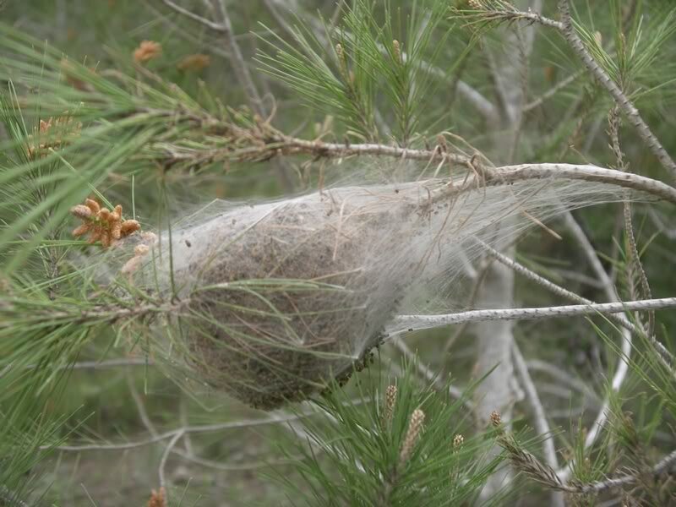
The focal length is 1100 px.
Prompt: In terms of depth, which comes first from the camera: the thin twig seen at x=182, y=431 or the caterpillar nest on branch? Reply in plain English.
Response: The caterpillar nest on branch, it seems.

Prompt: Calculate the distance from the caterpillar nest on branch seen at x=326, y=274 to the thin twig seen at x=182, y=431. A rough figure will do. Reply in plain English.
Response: Straight line: 405 millimeters.

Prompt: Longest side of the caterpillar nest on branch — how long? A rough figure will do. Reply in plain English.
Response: Best guess, 220 millimeters.

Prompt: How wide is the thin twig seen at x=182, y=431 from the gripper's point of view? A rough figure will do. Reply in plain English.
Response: The thin twig seen at x=182, y=431: about 4 millimeters.

